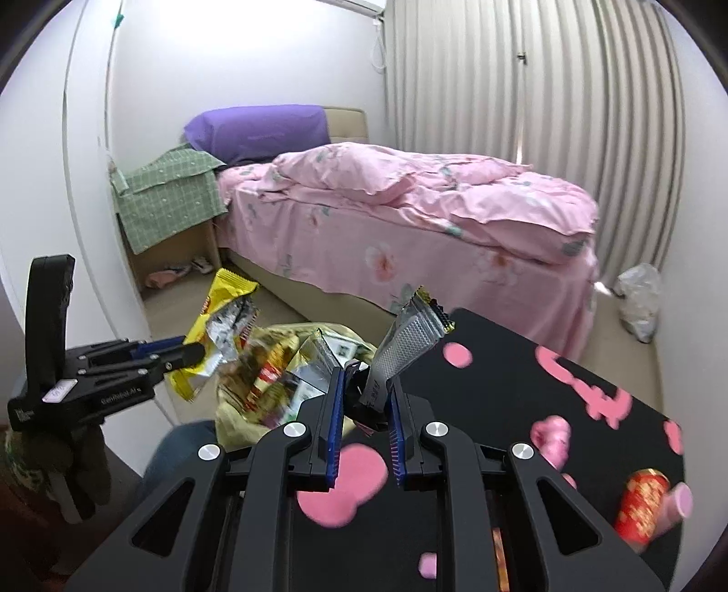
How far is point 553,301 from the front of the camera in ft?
1.496

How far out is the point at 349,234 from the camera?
79.4cm

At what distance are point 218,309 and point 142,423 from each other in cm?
47.4

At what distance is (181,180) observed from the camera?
3.890 feet

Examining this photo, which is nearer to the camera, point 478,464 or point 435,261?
point 478,464

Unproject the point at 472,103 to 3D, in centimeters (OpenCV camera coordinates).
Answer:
(90.8, -171.3, 179.6)

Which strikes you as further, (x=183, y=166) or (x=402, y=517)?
(x=183, y=166)

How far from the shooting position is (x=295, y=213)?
0.955 metres

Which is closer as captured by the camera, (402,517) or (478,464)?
(478,464)

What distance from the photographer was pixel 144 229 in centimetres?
114.8

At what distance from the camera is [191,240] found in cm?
162.8

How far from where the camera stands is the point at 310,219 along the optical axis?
902 millimetres

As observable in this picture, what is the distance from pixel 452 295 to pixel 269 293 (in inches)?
42.48

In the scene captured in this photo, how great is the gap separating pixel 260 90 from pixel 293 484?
2369 mm

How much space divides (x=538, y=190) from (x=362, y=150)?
0.668 metres

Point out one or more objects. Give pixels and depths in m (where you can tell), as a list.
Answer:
- white plastic bag [642,296]
- silver-grey wrapper [410,346]: 0.100 m
- trash bin [237,410]

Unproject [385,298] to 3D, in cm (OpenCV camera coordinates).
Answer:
(5.8, -2.3, 79.1)

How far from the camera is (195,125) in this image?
1328mm
